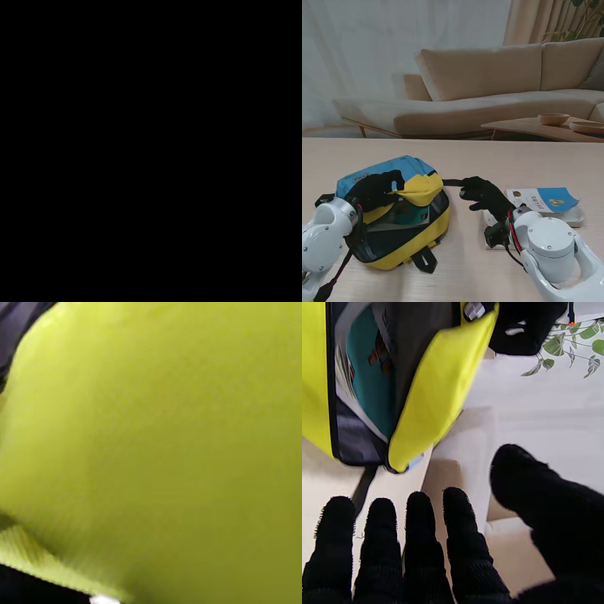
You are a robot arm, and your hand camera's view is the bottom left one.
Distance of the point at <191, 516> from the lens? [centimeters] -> 8.5
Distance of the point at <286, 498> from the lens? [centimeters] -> 8.2
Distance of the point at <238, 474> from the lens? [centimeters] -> 8.1
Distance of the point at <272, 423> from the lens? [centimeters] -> 7.8
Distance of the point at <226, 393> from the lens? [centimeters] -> 7.7
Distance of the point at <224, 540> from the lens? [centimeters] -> 8.6
